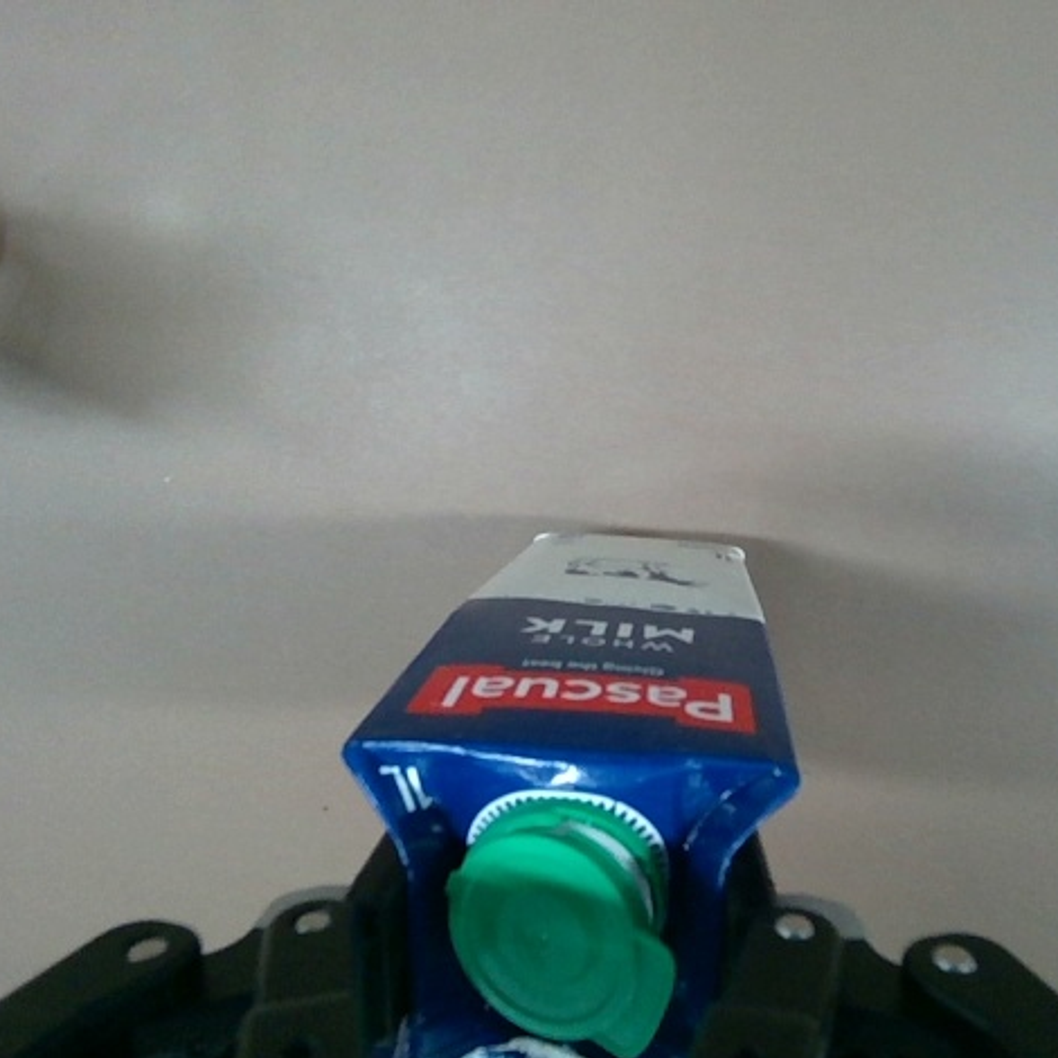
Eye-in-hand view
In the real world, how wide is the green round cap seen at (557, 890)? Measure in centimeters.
3.2
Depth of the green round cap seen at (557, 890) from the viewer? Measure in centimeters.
12.4
